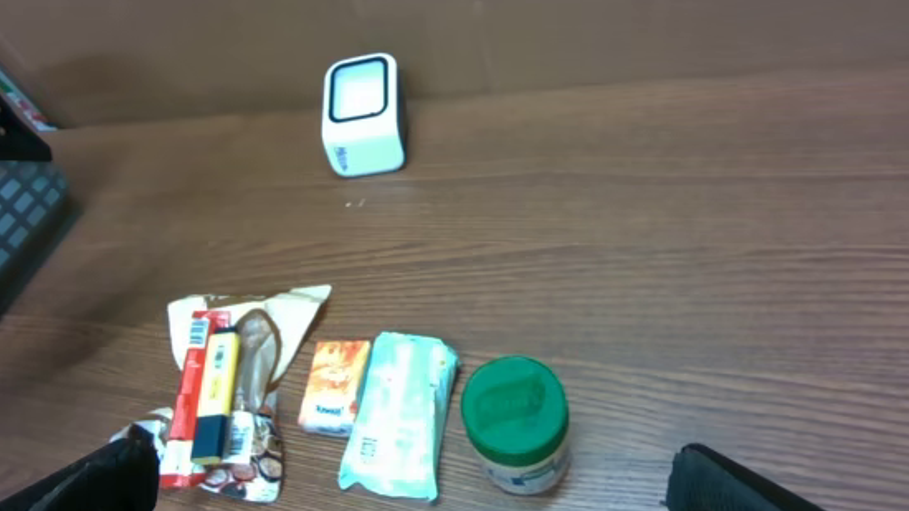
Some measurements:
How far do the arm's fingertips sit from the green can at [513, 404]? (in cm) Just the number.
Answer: 24.8
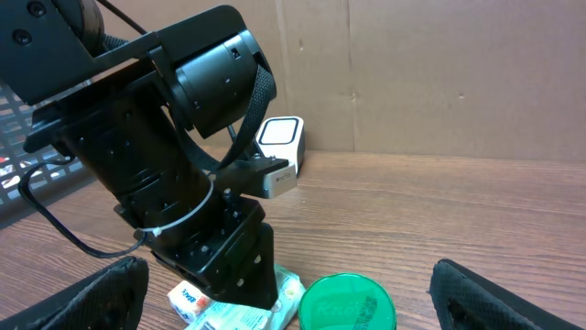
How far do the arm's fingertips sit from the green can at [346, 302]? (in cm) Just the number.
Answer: 13.2
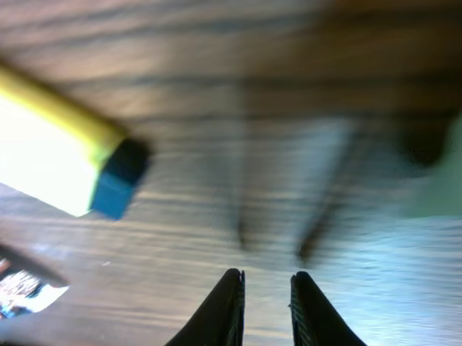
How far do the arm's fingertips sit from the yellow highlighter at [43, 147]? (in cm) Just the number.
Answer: 6.9
